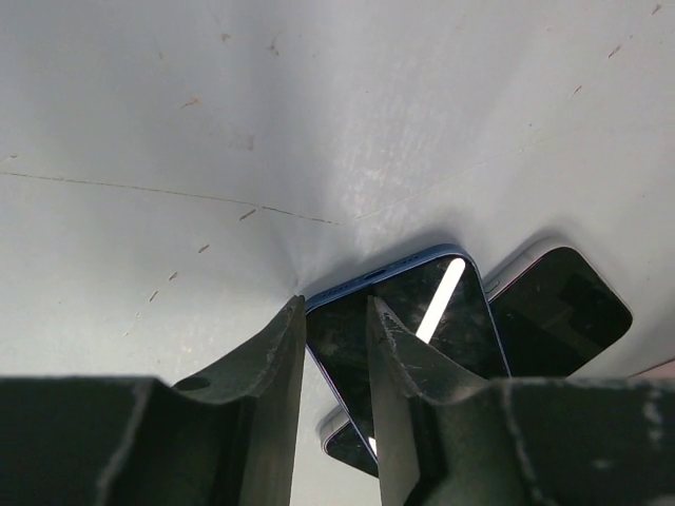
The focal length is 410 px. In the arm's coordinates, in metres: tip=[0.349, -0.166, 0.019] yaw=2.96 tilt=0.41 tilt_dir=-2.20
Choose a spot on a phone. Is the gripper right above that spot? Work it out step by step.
Phone: at (432, 289)
Going straight down, the gripper lands at: (334, 301)
Error right in the picture ≈ 0.036 m
Error up in the picture ≈ 0.003 m
Picture right, in the arm's axes = (cos(yaw), sin(yaw)) = (cos(2.96), sin(2.96)) = (-0.984, 0.181)
Picture up, in the arm's axes = (-sin(yaw), cos(yaw)) = (-0.181, -0.984)
Move = error right * picture right + error up * picture up = 0.036 * (-0.984, 0.181) + 0.003 * (-0.181, -0.984) = (-0.036, 0.004) m
New position = tip + move = (0.349, -0.166) + (-0.036, 0.004) = (0.313, -0.162) m
Distance to move = sqrt((-0.036)^2 + 0.004^2) = 0.036 m
Lined up (within 0.02 m)? 0.036 >= 0.02, so no
